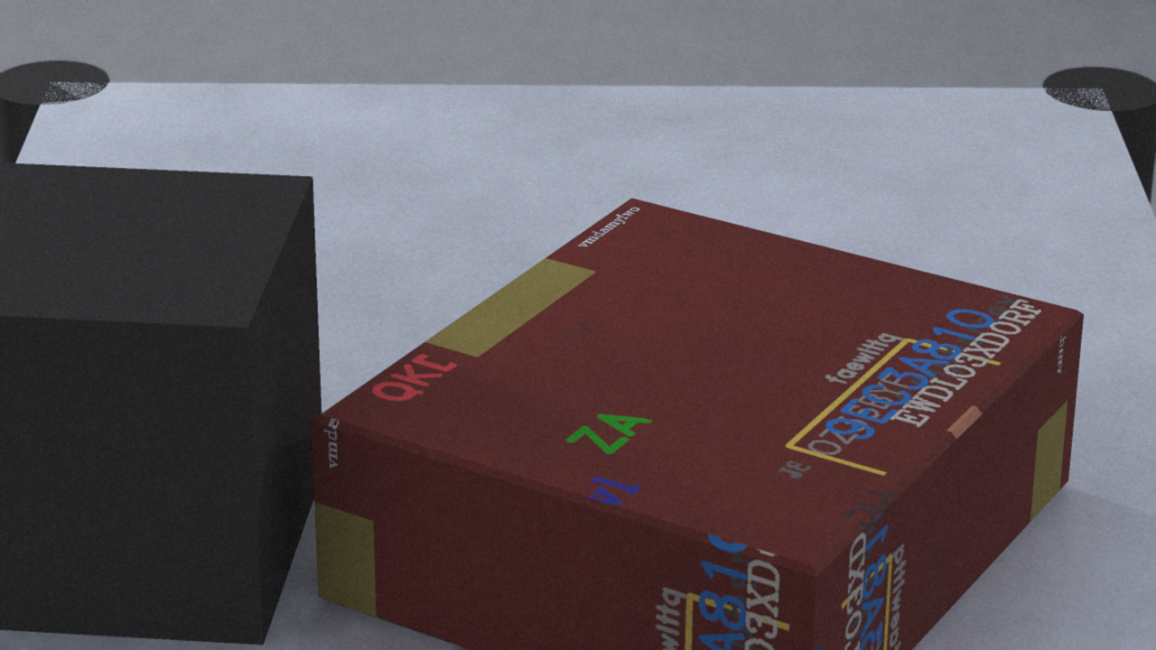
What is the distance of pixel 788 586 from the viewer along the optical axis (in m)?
0.35

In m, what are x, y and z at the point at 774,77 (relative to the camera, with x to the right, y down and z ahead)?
(0.224, -0.283, 3.395)

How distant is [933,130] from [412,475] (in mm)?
189

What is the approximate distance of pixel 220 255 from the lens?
378 millimetres

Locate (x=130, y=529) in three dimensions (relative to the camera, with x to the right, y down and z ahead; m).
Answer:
(-0.056, 0.026, 0.374)

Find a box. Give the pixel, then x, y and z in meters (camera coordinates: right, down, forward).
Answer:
(697, 449), at (0.015, 0.015, 0.370)

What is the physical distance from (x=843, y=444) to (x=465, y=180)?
15.5cm

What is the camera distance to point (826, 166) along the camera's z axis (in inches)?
20.37

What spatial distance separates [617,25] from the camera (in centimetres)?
353.8

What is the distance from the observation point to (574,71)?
11.175 feet

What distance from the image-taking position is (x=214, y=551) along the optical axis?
37.5 centimetres

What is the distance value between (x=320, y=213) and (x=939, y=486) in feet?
0.52

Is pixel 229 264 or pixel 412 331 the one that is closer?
pixel 229 264

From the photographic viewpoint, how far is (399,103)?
0.54 m

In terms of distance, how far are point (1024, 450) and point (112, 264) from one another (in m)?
0.12

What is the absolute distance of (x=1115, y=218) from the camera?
499 millimetres

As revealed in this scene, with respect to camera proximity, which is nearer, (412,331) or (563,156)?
(412,331)

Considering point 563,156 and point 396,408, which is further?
point 563,156
